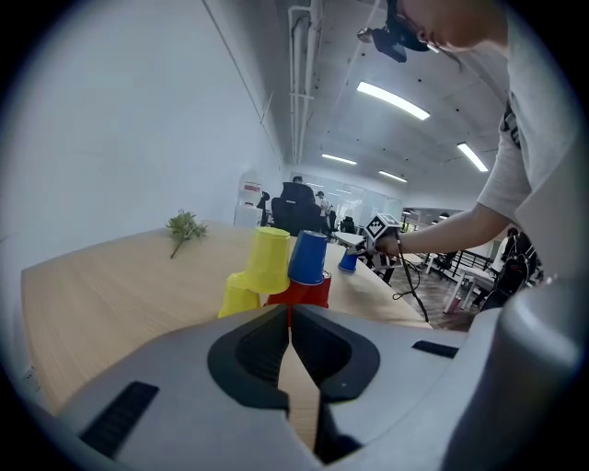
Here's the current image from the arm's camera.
> Is a yellow cup in the frame? Yes or no?
yes
> From this vantage point, how far off is pixel <363, 190>? A rough figure will do.
16 ft
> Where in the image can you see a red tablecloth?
I can't see the red tablecloth here.
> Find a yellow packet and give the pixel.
I don't see the yellow packet anywhere in the frame.
> Could you figure out which of pixel <211, 265> and pixel <363, 183> is farther away?
pixel <363, 183>
